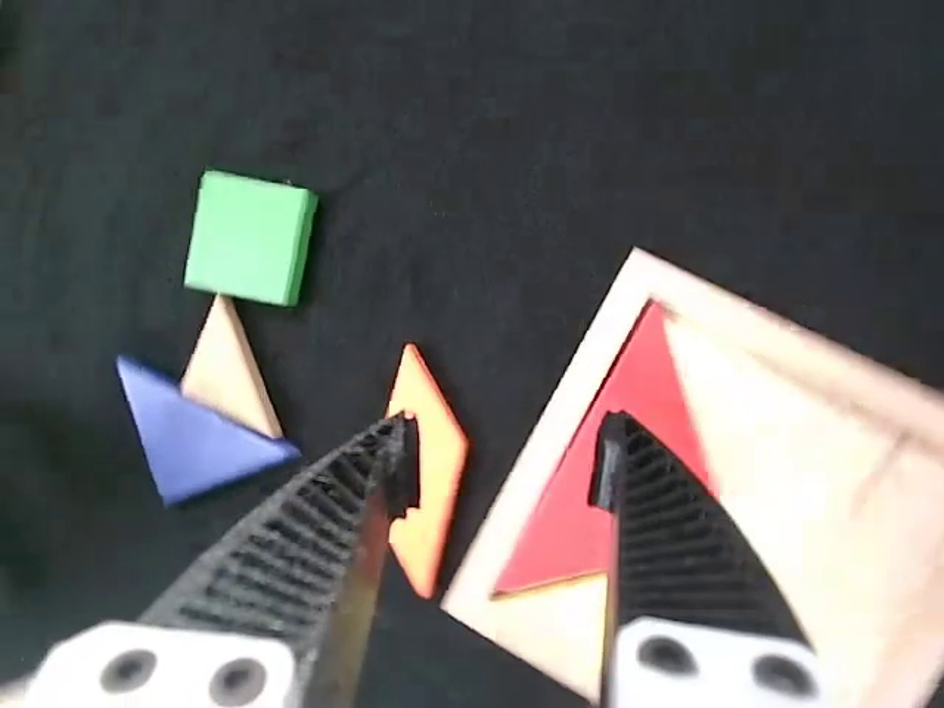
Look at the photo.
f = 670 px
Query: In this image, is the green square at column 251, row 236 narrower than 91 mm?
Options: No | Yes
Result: Yes
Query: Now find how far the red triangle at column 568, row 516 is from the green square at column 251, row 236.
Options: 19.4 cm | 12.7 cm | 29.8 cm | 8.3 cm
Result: 12.7 cm
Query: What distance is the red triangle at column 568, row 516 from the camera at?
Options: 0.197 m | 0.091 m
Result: 0.197 m
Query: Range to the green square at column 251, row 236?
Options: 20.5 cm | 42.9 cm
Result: 20.5 cm
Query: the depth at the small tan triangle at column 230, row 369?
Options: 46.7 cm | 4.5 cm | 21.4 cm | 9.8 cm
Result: 21.4 cm
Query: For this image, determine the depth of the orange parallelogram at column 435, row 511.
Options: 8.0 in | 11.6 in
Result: 8.0 in
